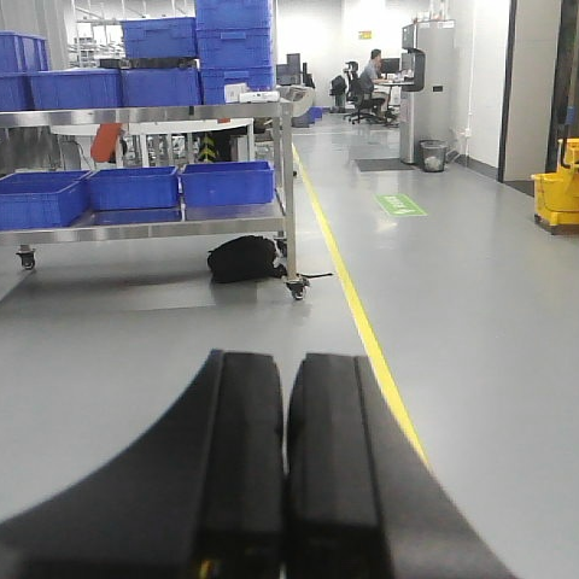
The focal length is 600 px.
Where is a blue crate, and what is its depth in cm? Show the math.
Location: (212, 183)
Endpoints: (183, 186), (274, 181)
Size in the image = √((274 − 183)² + (186 − 181)²) = 91 px
True size ≈ 42.1 cm
Distance = focal length × true size ÷ size in the image = 600 × 42.1 ÷ 91 = 277.6 cm
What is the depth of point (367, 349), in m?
2.136
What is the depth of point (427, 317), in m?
2.366
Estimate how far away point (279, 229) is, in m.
2.478
